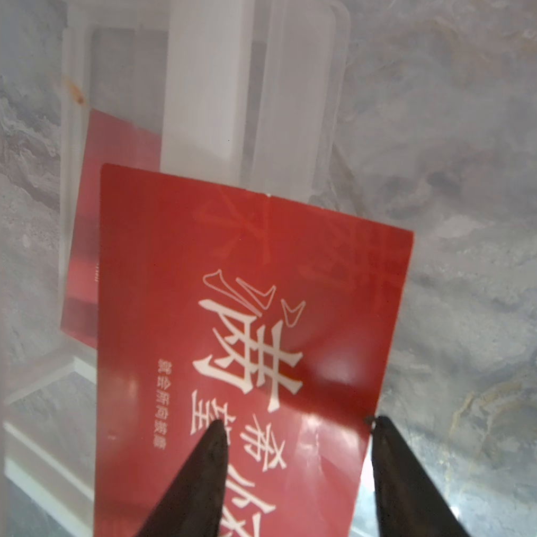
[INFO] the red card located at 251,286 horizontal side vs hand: Left
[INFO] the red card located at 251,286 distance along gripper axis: 0.022 m
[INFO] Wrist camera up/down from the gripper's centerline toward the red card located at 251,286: Up
